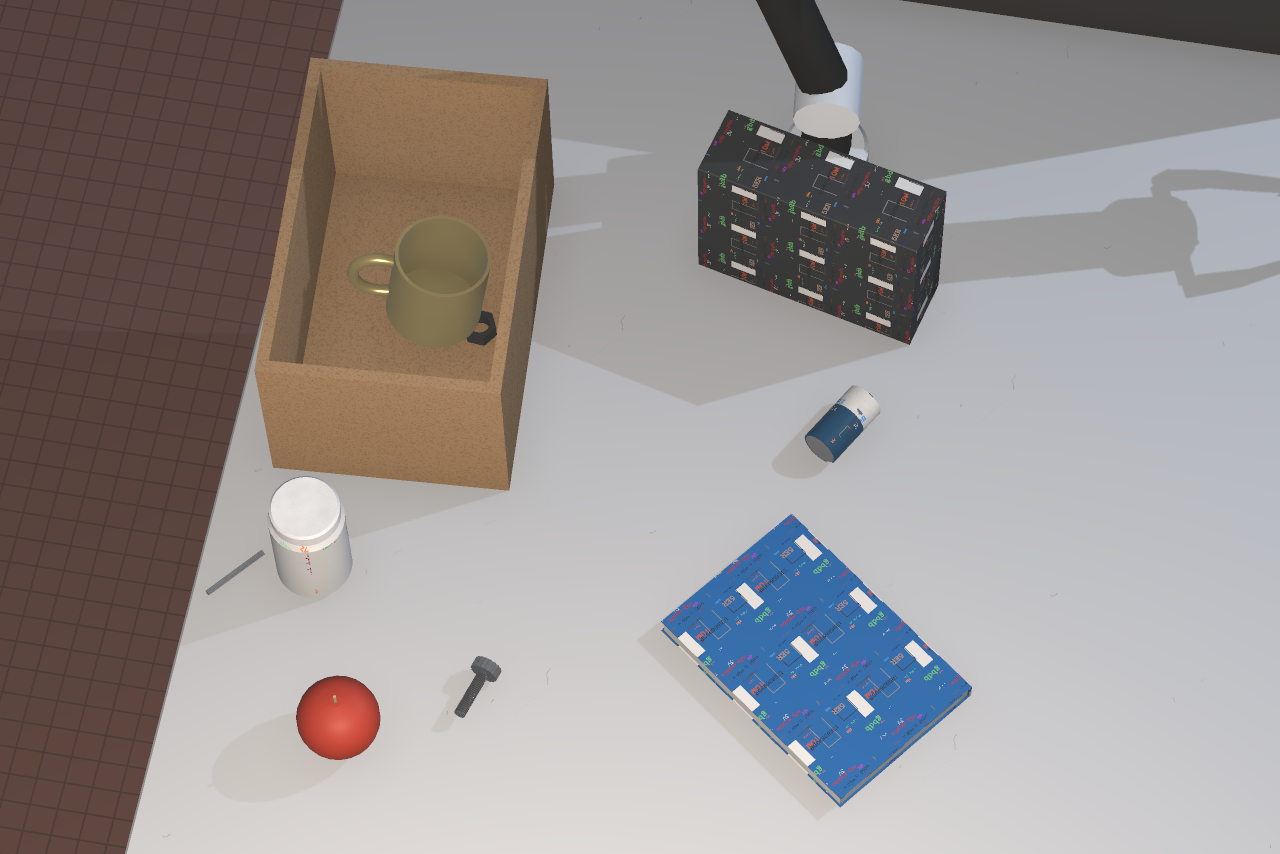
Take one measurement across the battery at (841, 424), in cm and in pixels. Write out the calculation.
Actual size ≈ 6.7 cm
Opposite edges: (815, 453), (870, 394)
Apparent size = √((870 - 815)² + (453 - 394)²) = 81 px
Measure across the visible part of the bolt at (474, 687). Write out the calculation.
Actual size ≈ 5.2 cm
Opposite edges: (459, 716), (490, 660)
Apparent size = √((490 - 459)² + (716 - 660)²) = 64 px
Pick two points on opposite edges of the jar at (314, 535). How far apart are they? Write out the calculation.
Actual size ≈ 6.1 cm
Opposite edges: (272, 543), (347, 530)
Apparent size = √((347 - 272)² + (543 - 530)²) = 76 px
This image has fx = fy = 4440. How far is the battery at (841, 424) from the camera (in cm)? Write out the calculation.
Depth = focal length · actual size / apparent size = 4440 · 6.7 / 81 = 367.3 cm
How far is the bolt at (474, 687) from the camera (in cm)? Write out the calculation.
Depth = focal length · actual size / apparent size = 4440 · 5.2 / 64 = 360.8 cm
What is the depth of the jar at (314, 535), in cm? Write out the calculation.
Depth = focal length · actual size / apparent size = 4440 · 6.1 / 76 = 356.4 cm
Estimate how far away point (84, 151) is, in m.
4.808
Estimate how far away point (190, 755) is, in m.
3.599
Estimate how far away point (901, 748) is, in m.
3.584
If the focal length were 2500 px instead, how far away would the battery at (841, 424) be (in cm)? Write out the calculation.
Depth = focal length · actual size / apparent size = 2500 · 6.7 / 81 = 206.8 cm
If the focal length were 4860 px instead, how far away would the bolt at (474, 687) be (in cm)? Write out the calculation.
Depth = focal length · actual size / apparent size = 4860 · 5.2 / 64 = 394.9 cm
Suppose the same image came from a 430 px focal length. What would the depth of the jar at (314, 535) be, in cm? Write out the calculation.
Depth = focal length · actual size / apparent size = 430 · 6.1 / 76 = 34.5 cm
